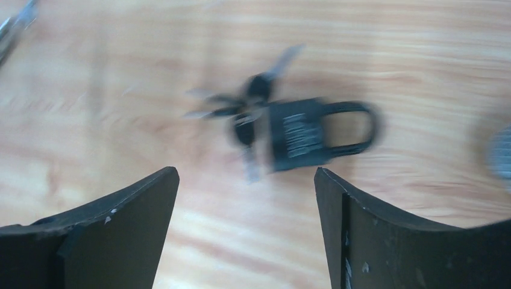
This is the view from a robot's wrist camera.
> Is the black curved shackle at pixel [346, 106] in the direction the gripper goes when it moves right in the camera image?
yes
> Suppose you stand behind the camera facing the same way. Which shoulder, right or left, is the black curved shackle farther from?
left
